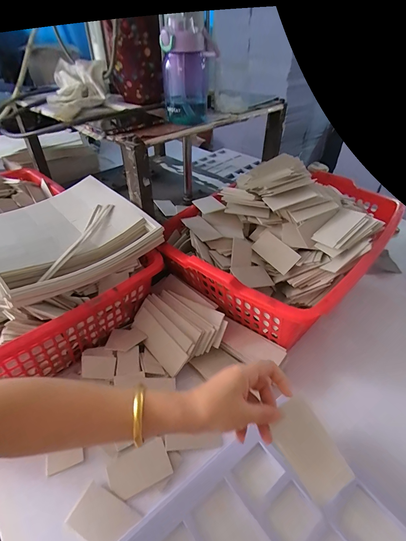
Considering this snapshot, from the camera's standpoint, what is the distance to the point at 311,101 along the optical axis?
2.384 metres

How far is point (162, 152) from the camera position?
47.57 inches

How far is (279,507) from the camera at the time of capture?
0.351 meters

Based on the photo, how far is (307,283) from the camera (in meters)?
0.622

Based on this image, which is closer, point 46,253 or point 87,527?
point 87,527

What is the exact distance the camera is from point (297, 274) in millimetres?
624

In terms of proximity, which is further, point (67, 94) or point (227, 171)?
point (227, 171)

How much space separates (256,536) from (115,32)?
0.850 metres

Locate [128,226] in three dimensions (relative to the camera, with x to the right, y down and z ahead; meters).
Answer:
(-0.146, -0.085, 0.570)

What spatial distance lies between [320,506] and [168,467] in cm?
21.2

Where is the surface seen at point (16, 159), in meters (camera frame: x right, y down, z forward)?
(-0.608, -0.362, 0.956)

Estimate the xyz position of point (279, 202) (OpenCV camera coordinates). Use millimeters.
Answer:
(160, -144, 619)

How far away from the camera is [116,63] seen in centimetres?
65.9

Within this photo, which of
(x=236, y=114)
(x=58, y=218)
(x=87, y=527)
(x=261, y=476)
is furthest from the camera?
(x=236, y=114)

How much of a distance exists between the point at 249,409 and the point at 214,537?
154 millimetres

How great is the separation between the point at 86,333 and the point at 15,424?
0.246m

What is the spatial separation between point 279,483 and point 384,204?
703 mm

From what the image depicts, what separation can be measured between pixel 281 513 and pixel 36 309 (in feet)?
1.470

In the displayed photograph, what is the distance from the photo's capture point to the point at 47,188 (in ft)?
2.909

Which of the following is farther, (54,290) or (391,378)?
(391,378)

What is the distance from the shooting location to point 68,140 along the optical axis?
1.032 m

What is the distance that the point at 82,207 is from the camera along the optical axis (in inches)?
24.28

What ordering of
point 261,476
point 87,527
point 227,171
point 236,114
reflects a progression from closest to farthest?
1. point 261,476
2. point 87,527
3. point 236,114
4. point 227,171
